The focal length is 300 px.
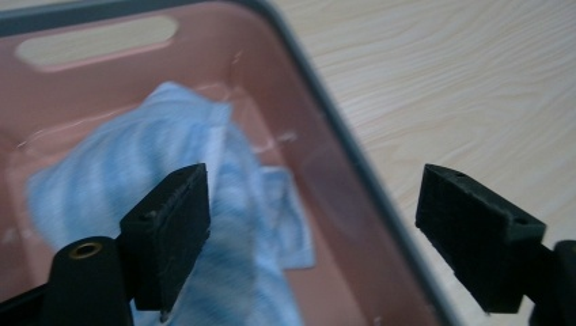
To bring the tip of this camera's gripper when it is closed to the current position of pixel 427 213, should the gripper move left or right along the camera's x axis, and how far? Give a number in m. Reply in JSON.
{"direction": "right", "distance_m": 0.033}

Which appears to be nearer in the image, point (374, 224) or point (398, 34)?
point (374, 224)

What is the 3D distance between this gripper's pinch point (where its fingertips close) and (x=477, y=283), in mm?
59

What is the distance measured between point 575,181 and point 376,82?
0.740 feet

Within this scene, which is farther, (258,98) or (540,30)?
(540,30)

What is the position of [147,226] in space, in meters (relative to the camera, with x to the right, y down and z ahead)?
(-0.030, 0.014, 0.062)

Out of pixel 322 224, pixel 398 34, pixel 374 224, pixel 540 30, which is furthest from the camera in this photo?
pixel 540 30

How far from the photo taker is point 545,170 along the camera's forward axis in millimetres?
293

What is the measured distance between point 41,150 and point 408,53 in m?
0.334

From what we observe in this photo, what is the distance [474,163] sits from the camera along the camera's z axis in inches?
10.89

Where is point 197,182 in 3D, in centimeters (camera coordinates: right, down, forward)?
(-2.6, 0.6, 8.6)

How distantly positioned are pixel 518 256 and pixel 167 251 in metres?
0.079

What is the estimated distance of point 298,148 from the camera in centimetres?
20.9

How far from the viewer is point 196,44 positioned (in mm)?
207

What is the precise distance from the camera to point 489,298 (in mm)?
69

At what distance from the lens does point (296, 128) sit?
0.202 m

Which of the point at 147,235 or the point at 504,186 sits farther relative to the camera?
the point at 504,186

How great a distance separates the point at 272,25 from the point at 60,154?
0.549 feet

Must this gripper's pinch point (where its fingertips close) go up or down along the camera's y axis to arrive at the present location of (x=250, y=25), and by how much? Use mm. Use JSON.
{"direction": "up", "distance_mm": 97}

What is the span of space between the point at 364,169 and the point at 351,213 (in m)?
0.033

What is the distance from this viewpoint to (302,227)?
0.210 metres

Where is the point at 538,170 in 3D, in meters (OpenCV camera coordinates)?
(0.252, 0.008, 0.291)

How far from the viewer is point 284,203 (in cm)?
21.6

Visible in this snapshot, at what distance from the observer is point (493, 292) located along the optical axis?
0.068 m

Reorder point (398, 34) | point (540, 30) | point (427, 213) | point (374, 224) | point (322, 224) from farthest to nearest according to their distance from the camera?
point (540, 30) > point (398, 34) > point (322, 224) > point (374, 224) > point (427, 213)

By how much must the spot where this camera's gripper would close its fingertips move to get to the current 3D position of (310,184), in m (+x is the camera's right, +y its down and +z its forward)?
(0.006, 0.009, 0.099)

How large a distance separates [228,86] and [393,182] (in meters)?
0.161
